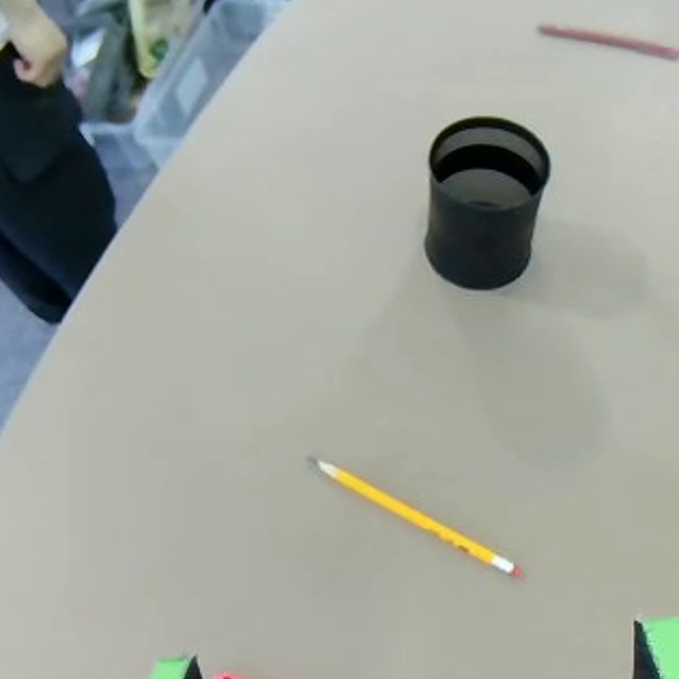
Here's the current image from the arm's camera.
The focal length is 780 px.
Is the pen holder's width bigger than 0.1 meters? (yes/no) no
